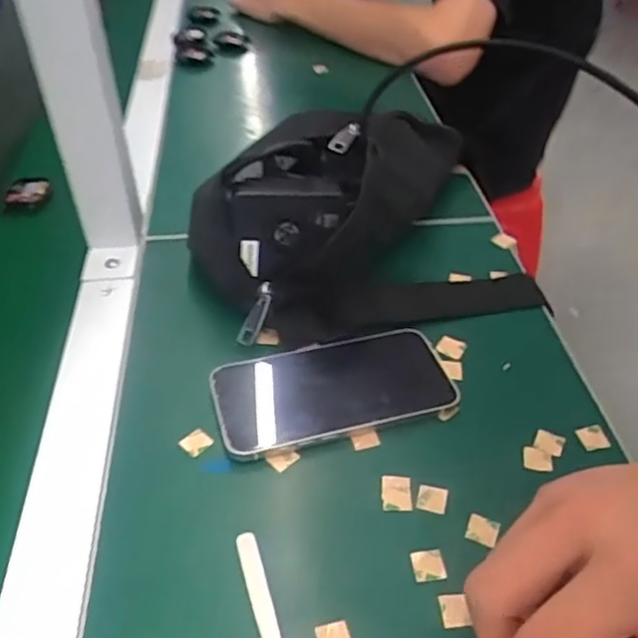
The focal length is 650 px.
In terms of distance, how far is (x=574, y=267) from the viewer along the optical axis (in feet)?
5.612

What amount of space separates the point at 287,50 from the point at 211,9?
195mm

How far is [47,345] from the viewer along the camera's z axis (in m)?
0.591

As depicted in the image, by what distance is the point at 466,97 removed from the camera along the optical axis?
0.903m

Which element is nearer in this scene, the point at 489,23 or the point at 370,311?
the point at 370,311

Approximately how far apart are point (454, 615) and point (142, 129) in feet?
2.295

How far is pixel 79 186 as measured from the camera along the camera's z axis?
491 mm

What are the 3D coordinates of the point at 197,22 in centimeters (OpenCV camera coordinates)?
(-17.9, -43.8, 96.1)

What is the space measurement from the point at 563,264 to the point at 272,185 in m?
1.435

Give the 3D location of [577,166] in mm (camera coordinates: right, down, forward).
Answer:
(614, -361, 1544)

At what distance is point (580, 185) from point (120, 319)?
4.541 ft

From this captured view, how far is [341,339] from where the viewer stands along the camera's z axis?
0.444 m

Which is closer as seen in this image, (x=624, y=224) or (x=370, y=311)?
(x=370, y=311)

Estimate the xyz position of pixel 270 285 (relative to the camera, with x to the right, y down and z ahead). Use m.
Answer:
(-0.032, -0.022, 0.436)

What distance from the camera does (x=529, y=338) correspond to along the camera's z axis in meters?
0.449

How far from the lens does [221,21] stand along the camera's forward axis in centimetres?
98.0

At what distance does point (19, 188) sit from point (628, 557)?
56.8 centimetres

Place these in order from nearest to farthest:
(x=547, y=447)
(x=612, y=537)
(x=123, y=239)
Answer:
(x=612, y=537), (x=547, y=447), (x=123, y=239)

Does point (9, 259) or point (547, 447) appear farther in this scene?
point (9, 259)

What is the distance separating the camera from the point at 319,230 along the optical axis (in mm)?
439

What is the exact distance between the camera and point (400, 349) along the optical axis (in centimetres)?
43.9

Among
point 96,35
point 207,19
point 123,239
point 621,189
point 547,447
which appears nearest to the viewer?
point 547,447

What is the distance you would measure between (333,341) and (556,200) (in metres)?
1.313
